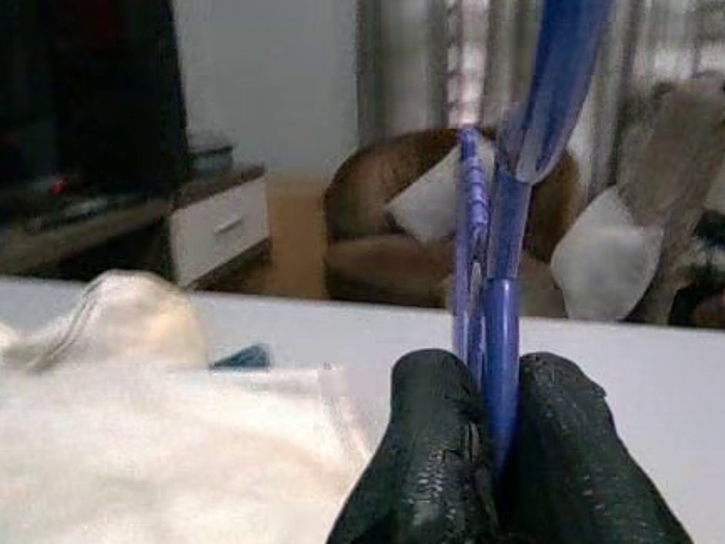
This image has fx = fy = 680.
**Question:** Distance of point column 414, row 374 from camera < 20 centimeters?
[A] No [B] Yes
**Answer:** B

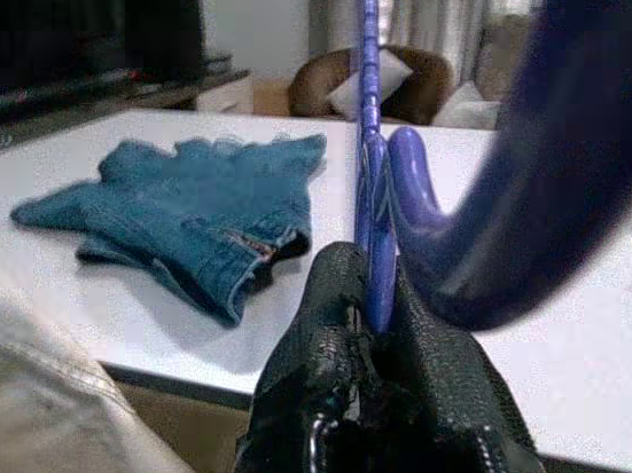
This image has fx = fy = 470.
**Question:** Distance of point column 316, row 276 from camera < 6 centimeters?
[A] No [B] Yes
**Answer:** A

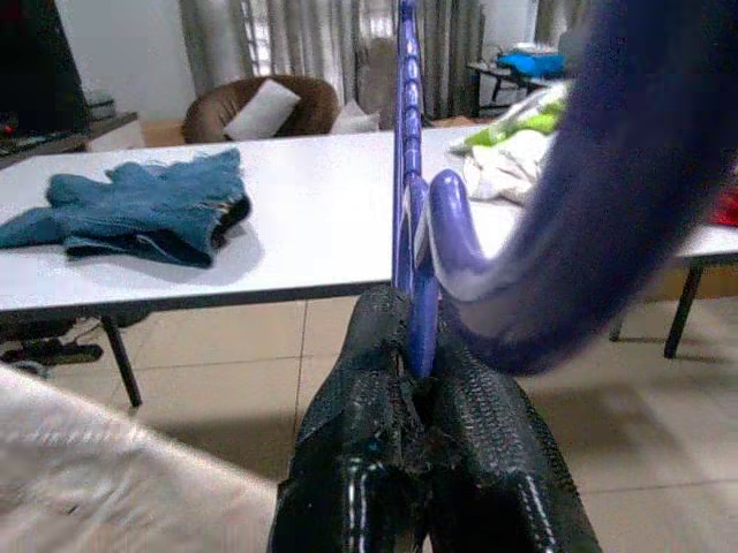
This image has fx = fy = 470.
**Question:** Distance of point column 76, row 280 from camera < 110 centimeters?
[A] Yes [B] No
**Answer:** A

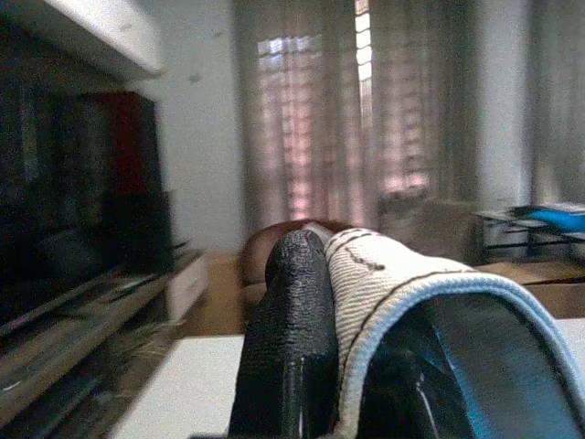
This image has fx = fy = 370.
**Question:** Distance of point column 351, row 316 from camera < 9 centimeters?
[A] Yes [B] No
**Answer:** A

